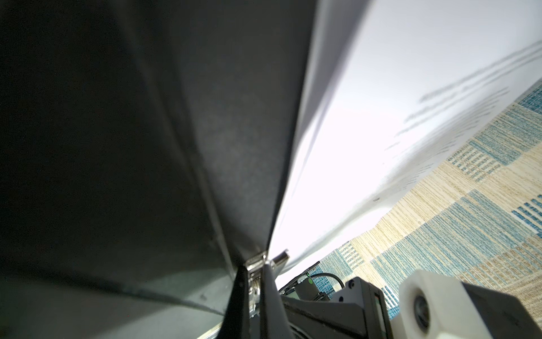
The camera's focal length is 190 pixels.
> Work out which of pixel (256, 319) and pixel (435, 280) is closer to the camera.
pixel (435, 280)
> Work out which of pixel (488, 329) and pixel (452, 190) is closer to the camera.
pixel (488, 329)
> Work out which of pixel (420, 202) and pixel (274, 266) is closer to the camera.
pixel (274, 266)
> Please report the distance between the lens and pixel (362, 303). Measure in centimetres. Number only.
16.3
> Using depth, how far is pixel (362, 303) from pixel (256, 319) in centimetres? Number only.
10.0
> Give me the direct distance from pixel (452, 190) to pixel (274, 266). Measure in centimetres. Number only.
73.4
